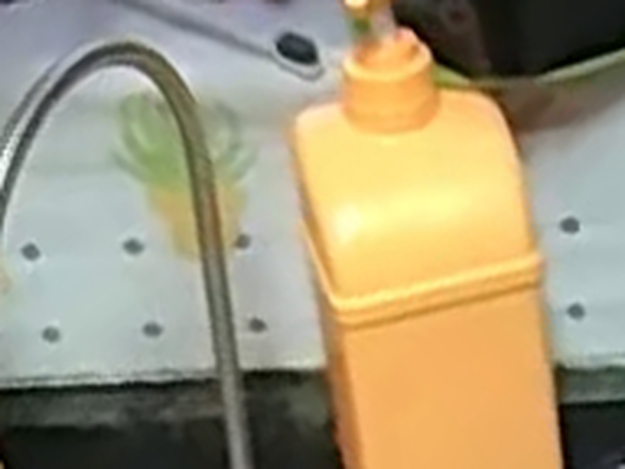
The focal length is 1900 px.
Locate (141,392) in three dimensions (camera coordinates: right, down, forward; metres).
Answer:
(-0.081, 0.075, 0.905)

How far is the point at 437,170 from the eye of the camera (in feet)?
2.444

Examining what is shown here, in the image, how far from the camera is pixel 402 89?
74.4 cm

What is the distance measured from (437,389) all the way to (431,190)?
0.080 metres

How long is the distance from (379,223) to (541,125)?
0.107 metres

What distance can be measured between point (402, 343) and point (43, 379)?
0.772 feet

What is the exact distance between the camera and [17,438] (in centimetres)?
94.2

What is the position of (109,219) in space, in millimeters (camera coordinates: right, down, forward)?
(-93, -7, 876)

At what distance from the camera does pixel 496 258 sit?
73.7cm

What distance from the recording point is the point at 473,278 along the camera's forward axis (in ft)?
2.415

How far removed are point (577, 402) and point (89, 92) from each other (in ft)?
0.849

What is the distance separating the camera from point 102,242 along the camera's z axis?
0.882 metres

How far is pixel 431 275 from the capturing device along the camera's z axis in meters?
0.738

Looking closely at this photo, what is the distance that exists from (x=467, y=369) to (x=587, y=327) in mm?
137

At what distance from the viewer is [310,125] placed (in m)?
0.758

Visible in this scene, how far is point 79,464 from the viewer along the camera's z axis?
0.953 m

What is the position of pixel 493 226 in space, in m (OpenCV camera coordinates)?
(0.071, -0.003, 0.739)
